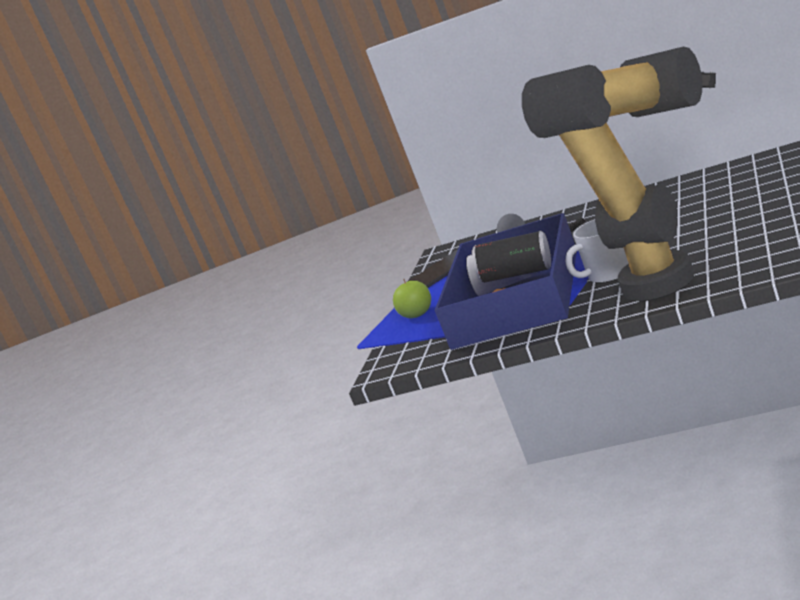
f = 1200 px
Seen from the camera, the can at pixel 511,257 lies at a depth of 201 cm.
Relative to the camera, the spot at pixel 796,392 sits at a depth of 267 cm.
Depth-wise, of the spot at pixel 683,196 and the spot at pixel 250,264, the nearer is the spot at pixel 683,196.
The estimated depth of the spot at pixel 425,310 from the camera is 215 cm.
